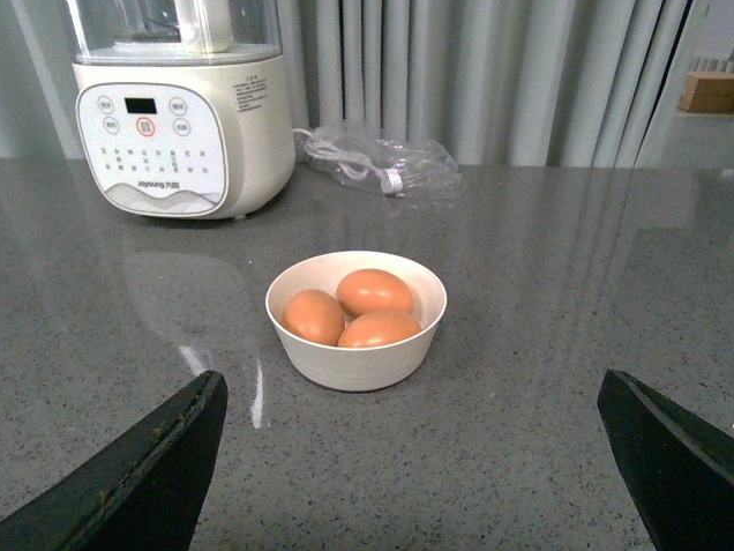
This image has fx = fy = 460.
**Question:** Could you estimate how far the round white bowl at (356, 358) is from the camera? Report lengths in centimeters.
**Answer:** The camera is 26.1 centimeters from the round white bowl at (356, 358).

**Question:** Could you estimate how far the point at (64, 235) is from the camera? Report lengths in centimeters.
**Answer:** The camera is 49.3 centimeters from the point at (64, 235).

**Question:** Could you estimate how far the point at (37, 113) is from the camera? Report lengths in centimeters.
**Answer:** The camera is 74.0 centimeters from the point at (37, 113).

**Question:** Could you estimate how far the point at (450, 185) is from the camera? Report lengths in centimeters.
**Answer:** The camera is 59.9 centimeters from the point at (450, 185).

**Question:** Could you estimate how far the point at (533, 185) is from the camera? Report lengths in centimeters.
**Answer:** The camera is 63.9 centimeters from the point at (533, 185).

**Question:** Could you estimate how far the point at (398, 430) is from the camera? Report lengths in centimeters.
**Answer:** The camera is 26.4 centimeters from the point at (398, 430).

